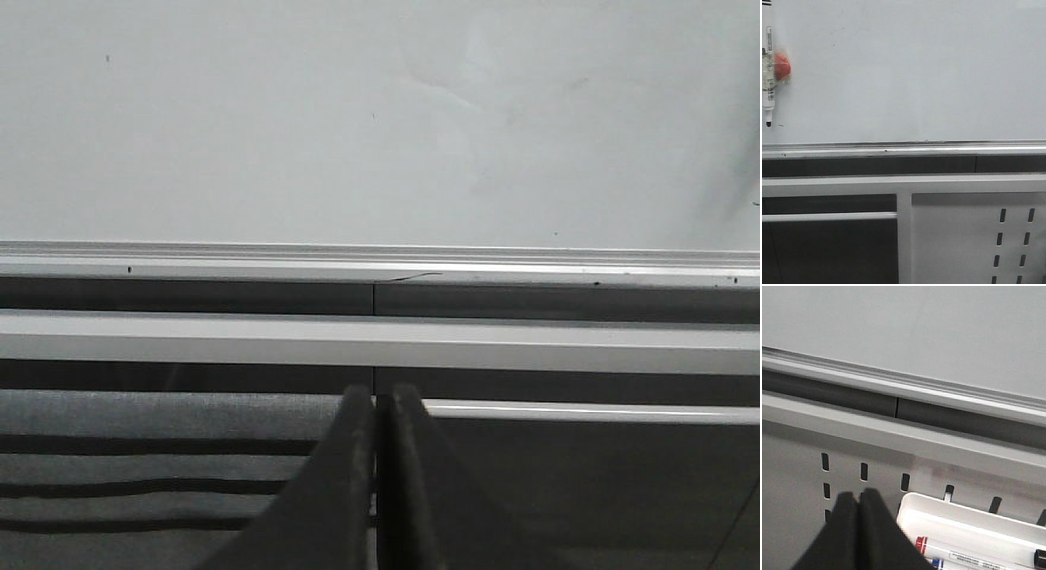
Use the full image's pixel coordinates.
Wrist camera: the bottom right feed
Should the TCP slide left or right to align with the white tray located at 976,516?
right
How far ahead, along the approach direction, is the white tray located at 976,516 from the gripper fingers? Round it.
20 cm
